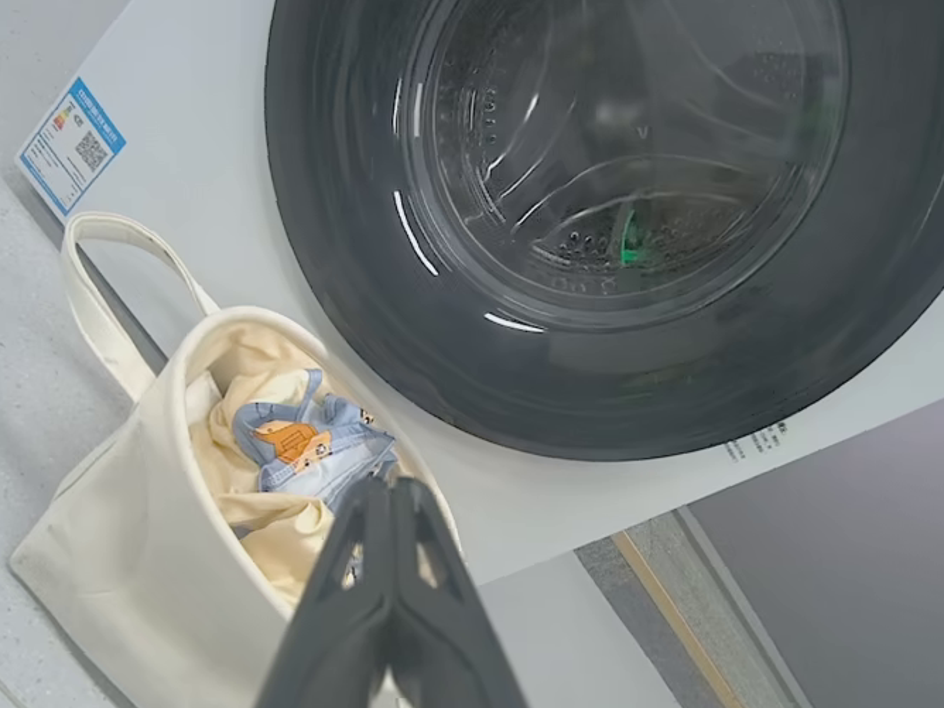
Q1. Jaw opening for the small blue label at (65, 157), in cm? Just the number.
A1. 7.0

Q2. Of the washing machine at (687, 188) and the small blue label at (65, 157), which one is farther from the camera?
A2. small blue label

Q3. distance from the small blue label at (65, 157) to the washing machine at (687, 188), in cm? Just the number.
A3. 54.3

